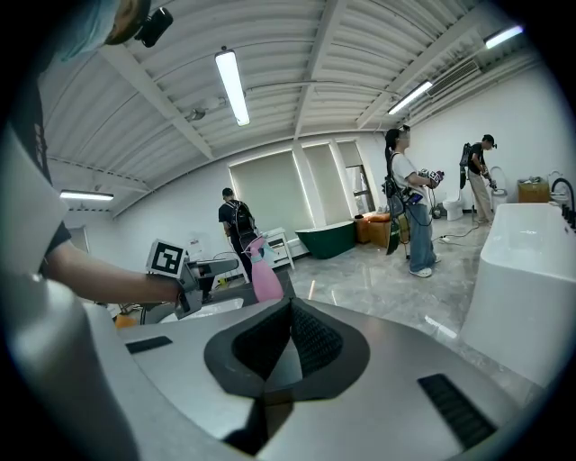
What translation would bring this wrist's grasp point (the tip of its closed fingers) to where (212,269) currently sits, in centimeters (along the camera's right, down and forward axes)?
(-17.0, 4.1, 17.8)

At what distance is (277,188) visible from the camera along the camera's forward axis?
10.092 feet

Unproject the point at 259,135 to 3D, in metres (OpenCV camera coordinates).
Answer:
(-0.653, -2.079, 2.641)

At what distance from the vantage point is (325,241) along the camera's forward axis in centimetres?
253.1

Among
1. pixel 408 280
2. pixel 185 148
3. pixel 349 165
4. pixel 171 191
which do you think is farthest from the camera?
pixel 349 165

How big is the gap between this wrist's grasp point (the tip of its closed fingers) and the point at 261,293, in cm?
32.3

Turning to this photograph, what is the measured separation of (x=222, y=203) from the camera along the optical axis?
280.2 cm

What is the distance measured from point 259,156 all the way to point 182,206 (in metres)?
2.15

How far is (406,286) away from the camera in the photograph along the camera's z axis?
1.07 meters

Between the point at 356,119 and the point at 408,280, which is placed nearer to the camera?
the point at 408,280

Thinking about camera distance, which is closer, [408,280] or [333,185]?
[408,280]

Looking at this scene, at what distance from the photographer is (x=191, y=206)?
269.6cm

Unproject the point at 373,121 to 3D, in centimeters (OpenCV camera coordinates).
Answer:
(228.4, -291.0, 273.4)

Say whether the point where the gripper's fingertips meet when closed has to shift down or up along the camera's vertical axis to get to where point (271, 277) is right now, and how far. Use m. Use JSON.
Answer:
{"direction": "down", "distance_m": 0.095}

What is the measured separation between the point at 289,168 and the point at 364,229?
2156 mm

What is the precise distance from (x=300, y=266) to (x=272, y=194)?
1710 millimetres

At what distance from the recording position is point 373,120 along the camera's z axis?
269.0 centimetres

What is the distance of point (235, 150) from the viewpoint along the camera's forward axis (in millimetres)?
2602

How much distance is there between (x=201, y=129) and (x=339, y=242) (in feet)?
10.82

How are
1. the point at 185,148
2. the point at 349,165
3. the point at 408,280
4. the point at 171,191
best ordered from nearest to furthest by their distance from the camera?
the point at 408,280 → the point at 185,148 → the point at 171,191 → the point at 349,165

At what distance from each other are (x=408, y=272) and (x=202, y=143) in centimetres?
377.5

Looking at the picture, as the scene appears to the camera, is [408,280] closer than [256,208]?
Yes

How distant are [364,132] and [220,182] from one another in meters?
4.15

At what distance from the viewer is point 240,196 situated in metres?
2.97

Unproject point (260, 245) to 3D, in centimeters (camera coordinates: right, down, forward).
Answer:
(-8.5, 4.9, 40.1)

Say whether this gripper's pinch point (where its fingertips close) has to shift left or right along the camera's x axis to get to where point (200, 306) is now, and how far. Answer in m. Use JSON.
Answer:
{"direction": "left", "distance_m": 0.187}

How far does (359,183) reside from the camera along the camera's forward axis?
346.9cm
